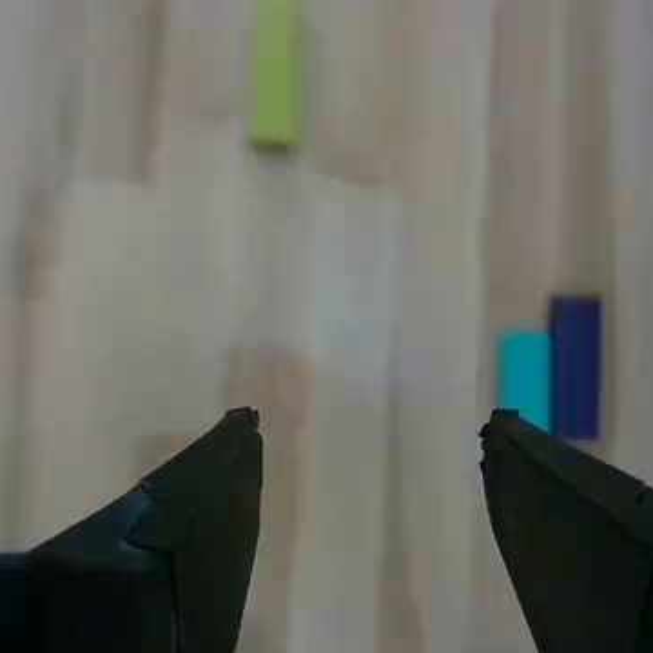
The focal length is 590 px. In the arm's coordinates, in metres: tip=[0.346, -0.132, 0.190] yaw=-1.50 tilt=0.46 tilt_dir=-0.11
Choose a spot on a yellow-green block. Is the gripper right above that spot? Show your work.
Yellow-green block: at (272, 51)
Spot straight below the gripper: (307, 408)
Offset right in the picture ~ -0.020 m
Offset up in the picture ~ 0.183 m
Picture right, in the arm's axes = (cos(yaw), sin(yaw)) = (cos(-1.50), sin(-1.50)) = (0.071, -0.997)
Picture up, in the arm's axes = (-sin(yaw), cos(yaw)) = (0.997, 0.071)
Move = offset right * picture right + offset up * picture up = -0.020 * (0.071, -0.997) + 0.183 * (0.997, 0.071) = (0.181, 0.033) m
New position = tip + move = (0.346, -0.132) + (0.181, 0.033) = (0.527, -0.099) m
Distance to move = sqrt(0.181**2 + 0.033**2) = 0.184 m
Lined up (within 0.02 m)? 0.184 >= 0.02, so no
